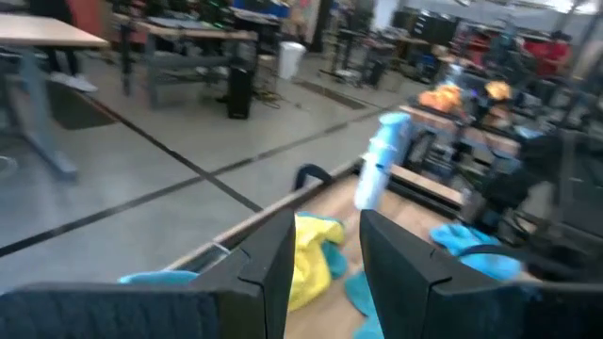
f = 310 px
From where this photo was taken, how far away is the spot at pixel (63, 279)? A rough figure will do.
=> Depth: 137 centimetres.
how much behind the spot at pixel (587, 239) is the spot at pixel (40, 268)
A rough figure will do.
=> It's 111 centimetres farther away.
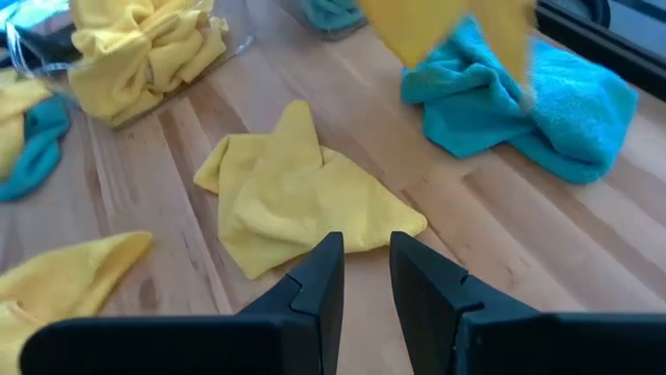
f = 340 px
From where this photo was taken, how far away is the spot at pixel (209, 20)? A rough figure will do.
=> Depth: 43 centimetres.
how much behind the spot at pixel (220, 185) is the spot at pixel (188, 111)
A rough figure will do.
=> It's 8 centimetres farther away.
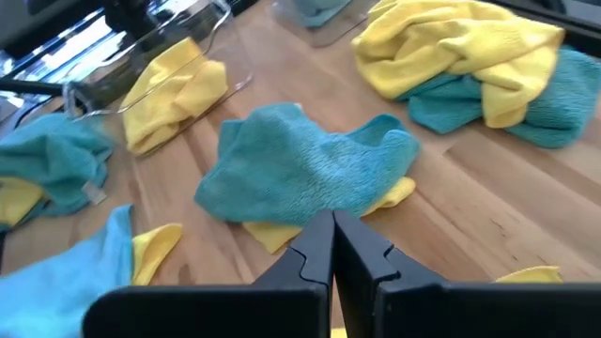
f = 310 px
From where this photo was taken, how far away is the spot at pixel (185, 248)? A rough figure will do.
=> Depth: 35 centimetres.
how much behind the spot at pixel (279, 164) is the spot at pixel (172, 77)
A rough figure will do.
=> It's 17 centimetres farther away.
